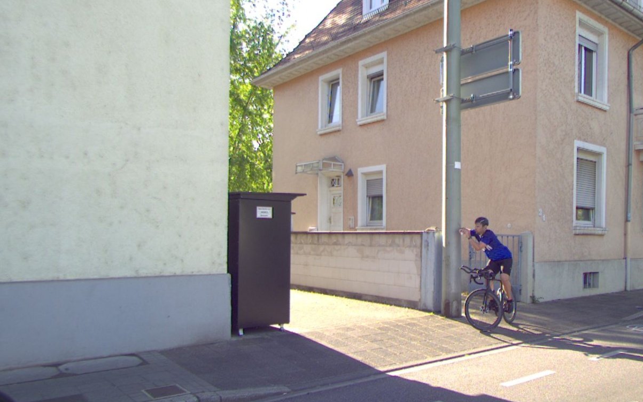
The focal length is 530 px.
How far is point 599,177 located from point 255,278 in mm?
10735

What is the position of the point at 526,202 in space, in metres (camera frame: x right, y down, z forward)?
(4.75, 0.02, 12.01)

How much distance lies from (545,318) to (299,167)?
39.4 feet

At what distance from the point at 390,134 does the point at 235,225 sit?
920 cm

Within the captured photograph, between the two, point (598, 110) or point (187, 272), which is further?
point (598, 110)

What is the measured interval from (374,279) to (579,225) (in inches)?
222

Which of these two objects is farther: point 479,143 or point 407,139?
point 407,139

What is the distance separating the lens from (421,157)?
1478 centimetres

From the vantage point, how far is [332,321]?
27.7ft

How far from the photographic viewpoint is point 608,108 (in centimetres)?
1386

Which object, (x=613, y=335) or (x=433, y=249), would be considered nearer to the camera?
(x=613, y=335)

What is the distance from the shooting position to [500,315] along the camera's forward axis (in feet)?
28.0

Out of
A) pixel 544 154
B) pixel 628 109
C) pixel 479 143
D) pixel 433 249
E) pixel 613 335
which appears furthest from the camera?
pixel 628 109

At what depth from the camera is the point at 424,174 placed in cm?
1468

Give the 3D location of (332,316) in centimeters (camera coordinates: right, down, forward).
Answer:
(19, 190, 901)

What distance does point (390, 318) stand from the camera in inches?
343

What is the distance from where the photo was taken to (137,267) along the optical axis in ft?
21.7

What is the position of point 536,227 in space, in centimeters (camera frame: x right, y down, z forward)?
(492, 58, 1181)

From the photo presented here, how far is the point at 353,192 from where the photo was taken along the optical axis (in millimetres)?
17238

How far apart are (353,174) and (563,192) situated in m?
6.76

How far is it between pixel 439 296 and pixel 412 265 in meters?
0.82

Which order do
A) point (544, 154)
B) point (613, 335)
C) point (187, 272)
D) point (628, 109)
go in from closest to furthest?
point (187, 272) → point (613, 335) → point (544, 154) → point (628, 109)

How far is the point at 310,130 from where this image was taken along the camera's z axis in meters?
19.3
